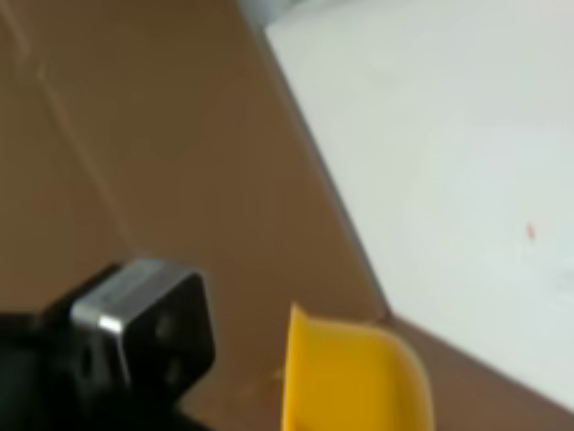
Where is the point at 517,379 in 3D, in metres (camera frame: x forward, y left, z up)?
(0.715, -0.194, -0.141)

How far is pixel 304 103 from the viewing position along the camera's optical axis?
2.822ft

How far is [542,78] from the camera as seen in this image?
0.479 m

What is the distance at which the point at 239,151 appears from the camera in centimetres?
85.8

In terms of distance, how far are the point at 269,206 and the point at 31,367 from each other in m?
0.692

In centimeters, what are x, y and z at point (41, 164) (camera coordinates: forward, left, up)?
(79.9, 24.7, 5.2)

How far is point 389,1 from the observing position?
59.3 centimetres

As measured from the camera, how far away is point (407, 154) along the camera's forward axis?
0.692m

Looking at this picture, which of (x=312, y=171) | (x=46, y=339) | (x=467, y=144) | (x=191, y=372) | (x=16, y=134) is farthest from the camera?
(x=312, y=171)

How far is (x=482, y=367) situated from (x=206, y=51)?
16.05 inches

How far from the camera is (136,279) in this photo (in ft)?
0.838

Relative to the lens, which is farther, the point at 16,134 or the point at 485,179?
the point at 16,134

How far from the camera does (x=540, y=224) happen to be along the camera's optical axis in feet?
1.827

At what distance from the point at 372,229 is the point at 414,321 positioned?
0.115 m

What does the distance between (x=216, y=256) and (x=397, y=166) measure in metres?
0.236

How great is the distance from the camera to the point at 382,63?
2.145 feet

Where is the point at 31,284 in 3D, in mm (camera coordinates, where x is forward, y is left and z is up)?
(810, 263, -71)

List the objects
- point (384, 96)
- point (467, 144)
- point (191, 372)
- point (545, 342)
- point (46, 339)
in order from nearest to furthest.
point (46, 339) < point (191, 372) < point (467, 144) < point (545, 342) < point (384, 96)

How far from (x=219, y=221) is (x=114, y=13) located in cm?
23.6

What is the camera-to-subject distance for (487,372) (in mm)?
746

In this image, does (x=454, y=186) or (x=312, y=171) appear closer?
(x=454, y=186)

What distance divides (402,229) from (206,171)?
0.690 feet

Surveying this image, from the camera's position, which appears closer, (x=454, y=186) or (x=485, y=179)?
(x=485, y=179)
